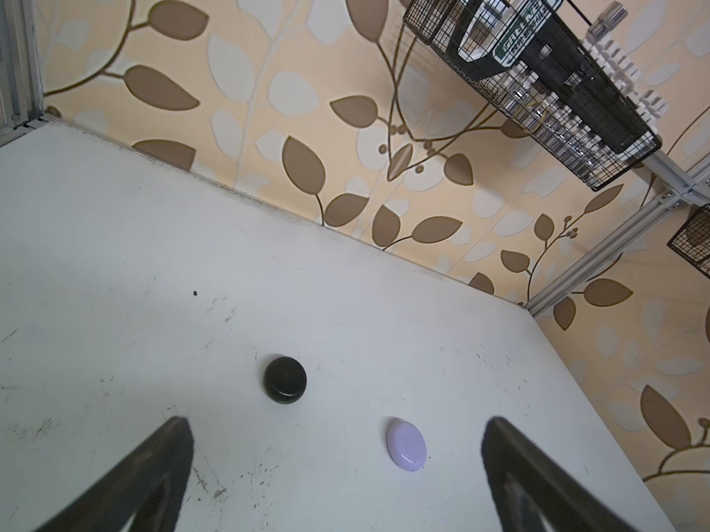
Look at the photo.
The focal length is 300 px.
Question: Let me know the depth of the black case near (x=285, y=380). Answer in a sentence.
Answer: Seen from the camera, the black case near (x=285, y=380) lies at a depth of 32 cm.

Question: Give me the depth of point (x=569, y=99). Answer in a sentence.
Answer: The scene depth at point (x=569, y=99) is 40 cm.

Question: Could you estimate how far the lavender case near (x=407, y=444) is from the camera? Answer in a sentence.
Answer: Looking through the camera, the lavender case near (x=407, y=444) is about 35 cm away.

